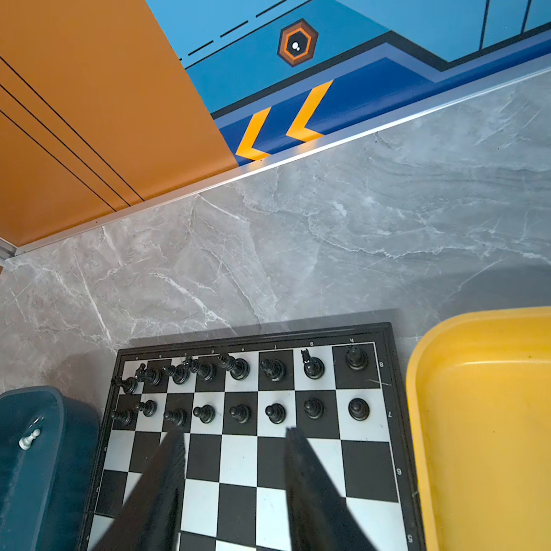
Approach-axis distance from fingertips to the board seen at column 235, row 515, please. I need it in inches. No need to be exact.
3 in
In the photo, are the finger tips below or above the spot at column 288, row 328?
Below
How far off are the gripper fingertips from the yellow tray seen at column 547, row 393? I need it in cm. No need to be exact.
25 cm
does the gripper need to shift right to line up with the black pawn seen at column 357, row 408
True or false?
True
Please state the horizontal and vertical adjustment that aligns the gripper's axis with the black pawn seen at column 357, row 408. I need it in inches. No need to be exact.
4 in to the right, 4 in down
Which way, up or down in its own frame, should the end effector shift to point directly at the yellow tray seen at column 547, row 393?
Down
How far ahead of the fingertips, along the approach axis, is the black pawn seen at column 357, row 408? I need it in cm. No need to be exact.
10 cm
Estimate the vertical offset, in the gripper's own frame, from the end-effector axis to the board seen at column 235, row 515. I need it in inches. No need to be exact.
8 in down
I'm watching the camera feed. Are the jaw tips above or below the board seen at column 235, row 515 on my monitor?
Above
